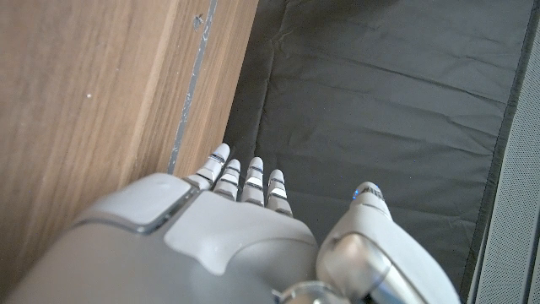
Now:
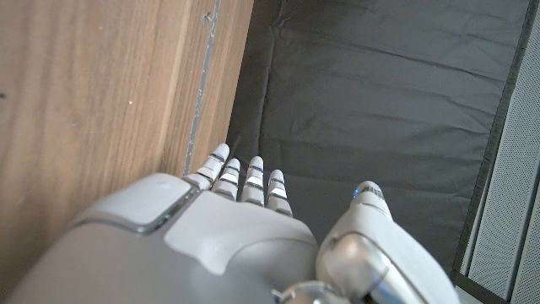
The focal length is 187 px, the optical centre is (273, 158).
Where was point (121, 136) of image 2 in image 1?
[72, 134]
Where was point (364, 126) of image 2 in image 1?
[363, 142]
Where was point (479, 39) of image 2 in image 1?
[478, 61]
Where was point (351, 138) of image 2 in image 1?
[350, 154]
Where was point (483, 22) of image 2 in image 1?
[482, 45]
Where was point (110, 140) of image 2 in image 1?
[54, 138]
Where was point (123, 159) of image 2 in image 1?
[76, 162]
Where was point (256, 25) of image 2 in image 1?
[256, 38]
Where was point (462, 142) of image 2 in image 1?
[465, 163]
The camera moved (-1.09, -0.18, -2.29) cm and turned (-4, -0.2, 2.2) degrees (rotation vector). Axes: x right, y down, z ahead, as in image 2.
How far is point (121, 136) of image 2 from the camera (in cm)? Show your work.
Same point in image 1: (72, 134)
Lens distortion: small
Corrected for the turn = (72, 134) rotated by (4, 0.2, -2.2) degrees = (70, 129)
Parallax in x = 70 - 121 = -51 px
Pixels from centre = 70 - 273 = -203 px
Depth = (focal length * move right - pixels from centre * move ahead) / parallax = (187 * (-1.09) - (-203) * (-2.29)) / (-51) = (-203.83 - 464.87) / (-51) = -668.7 / (-51) = 13.1 cm
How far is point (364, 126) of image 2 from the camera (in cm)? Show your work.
Same point in image 1: (363, 142)
Lens distortion: small
Corrected for the turn = (363, 142) rotated by (4, 0.2, -2.2) degrees = (364, 125)
Parallax in y = 125 - 126 = -1 px, too small to triangulate
Depth ≈ 57.3 cm
